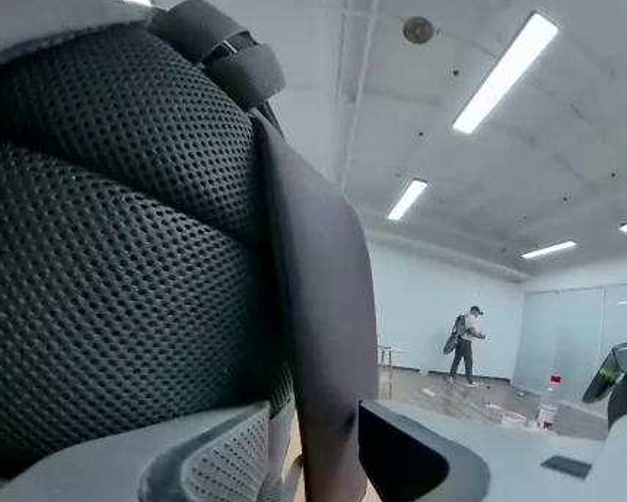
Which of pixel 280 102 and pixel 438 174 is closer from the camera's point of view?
pixel 280 102

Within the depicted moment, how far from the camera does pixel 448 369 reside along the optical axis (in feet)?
13.113

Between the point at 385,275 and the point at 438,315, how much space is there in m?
1.530

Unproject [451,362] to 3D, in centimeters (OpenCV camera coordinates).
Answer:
(314.5, 240.5, 404.7)

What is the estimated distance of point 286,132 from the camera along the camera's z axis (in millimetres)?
3263

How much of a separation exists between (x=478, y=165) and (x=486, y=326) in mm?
3612

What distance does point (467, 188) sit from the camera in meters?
3.692

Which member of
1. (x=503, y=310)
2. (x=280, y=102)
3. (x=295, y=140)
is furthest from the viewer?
(x=503, y=310)

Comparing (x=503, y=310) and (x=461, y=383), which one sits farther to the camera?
(x=503, y=310)

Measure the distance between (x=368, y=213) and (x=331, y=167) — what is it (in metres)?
1.345

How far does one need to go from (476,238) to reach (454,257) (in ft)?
2.188

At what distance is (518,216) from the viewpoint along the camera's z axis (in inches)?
148.66

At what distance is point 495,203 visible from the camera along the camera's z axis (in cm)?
375.0

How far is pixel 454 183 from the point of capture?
3.664m

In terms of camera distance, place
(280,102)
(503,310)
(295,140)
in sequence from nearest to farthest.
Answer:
(280,102) < (295,140) < (503,310)

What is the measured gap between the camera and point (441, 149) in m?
3.064

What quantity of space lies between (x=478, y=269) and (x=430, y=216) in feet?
5.863

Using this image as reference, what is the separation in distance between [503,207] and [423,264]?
2113mm

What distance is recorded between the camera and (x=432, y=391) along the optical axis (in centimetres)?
288.5

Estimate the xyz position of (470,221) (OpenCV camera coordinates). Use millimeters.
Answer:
(3568, -813, 4511)

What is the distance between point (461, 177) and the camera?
3467mm

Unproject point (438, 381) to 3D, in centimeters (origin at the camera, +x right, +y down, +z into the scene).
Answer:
(249.8, 249.1, 349.2)

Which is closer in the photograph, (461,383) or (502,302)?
(461,383)
